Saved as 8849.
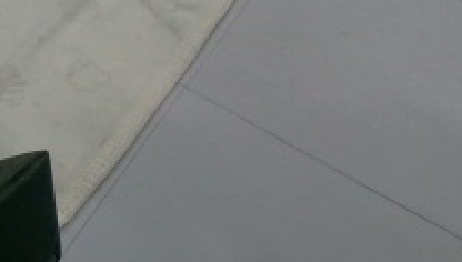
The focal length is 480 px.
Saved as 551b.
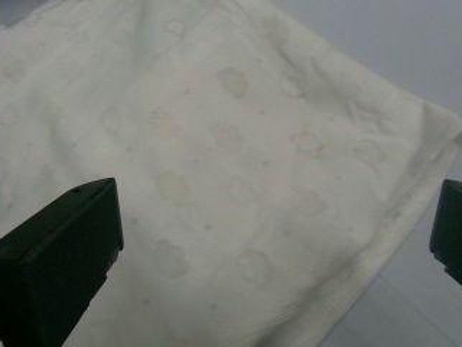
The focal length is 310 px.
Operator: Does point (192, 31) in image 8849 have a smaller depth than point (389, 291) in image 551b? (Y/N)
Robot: N.
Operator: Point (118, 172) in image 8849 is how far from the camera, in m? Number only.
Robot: 0.175
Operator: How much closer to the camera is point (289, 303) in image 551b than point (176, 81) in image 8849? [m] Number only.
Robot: 0.045
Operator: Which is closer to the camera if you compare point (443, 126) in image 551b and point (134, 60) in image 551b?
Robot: point (443, 126) in image 551b
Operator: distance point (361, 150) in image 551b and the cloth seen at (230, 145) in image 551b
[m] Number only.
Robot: 0.071
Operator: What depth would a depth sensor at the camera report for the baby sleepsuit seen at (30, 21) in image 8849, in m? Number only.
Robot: 0.198
